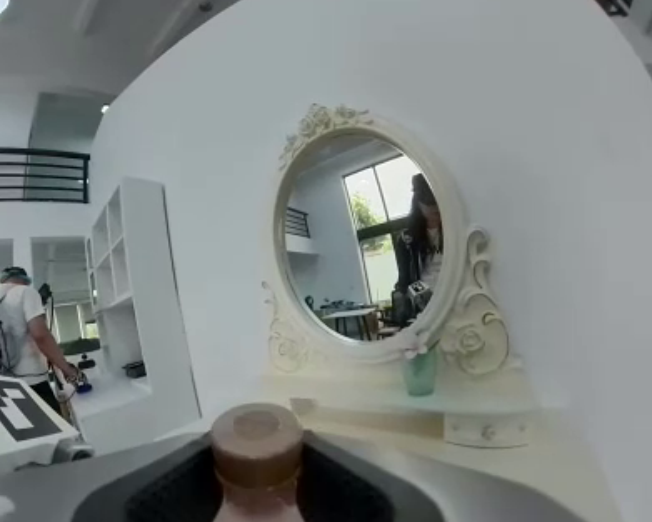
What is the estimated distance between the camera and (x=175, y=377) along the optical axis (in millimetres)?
1004

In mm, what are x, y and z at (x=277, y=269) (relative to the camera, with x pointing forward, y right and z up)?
(748, -143, -23)

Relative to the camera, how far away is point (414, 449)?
433mm

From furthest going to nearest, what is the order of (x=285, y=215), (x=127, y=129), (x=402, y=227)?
(x=127, y=129) > (x=285, y=215) > (x=402, y=227)

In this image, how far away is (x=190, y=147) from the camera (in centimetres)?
104.2

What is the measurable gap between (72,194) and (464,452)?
420.7cm

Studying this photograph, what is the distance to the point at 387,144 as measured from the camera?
0.63m

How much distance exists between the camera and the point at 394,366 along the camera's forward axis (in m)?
0.59

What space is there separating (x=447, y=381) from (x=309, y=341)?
14.58 inches

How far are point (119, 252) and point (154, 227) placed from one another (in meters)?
0.27

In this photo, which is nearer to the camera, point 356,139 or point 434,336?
point 434,336

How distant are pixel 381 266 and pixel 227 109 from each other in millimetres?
840

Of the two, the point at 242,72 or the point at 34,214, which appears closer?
the point at 242,72

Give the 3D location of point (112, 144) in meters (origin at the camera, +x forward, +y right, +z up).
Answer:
(1.811, -1.935, 1.234)

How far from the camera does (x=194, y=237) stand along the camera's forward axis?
3.377 ft

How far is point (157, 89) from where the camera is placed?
1286 millimetres

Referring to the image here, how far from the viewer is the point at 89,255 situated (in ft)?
4.49

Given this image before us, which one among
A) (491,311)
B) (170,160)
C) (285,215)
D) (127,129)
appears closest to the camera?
(491,311)

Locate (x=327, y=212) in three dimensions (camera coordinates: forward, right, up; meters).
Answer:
(0.732, 0.006, 0.137)

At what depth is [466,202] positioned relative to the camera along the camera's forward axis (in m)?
0.53

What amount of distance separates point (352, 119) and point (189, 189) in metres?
0.81

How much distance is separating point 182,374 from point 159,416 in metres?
0.24

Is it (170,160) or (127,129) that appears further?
(127,129)
